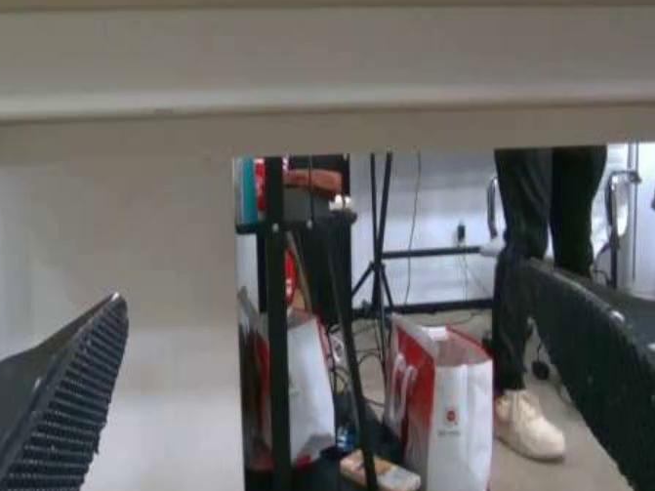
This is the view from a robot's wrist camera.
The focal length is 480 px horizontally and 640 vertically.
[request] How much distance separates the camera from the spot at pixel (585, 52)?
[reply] About 33 centimeters
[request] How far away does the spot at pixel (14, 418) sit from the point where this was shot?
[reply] About 7 centimeters
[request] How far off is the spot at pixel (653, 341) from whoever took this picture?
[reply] About 9 centimeters
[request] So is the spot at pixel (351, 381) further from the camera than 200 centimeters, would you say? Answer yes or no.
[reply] No
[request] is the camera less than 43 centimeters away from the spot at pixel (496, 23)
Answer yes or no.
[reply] Yes
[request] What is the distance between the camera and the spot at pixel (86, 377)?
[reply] About 9 centimeters
